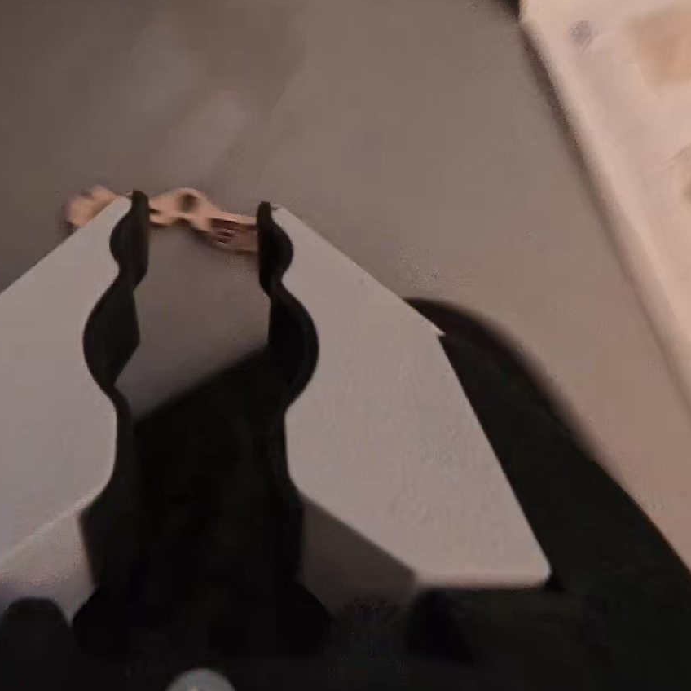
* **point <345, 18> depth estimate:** 227 millimetres
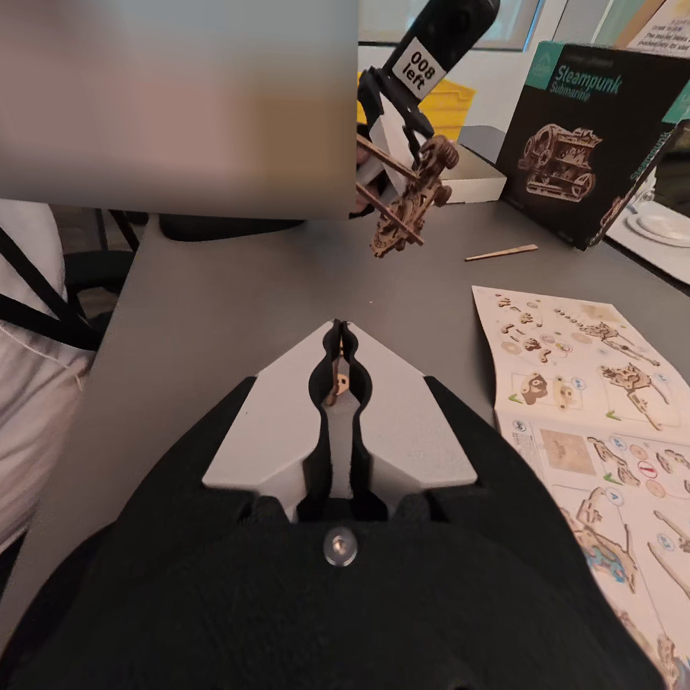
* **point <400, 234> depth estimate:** 178 millimetres
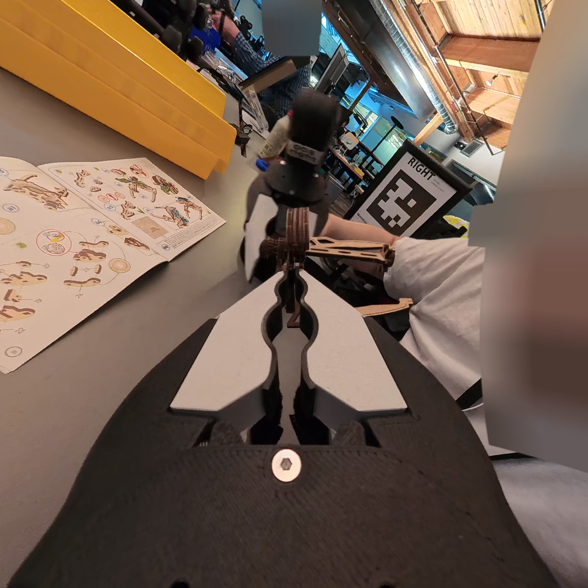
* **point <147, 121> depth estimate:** 350 millimetres
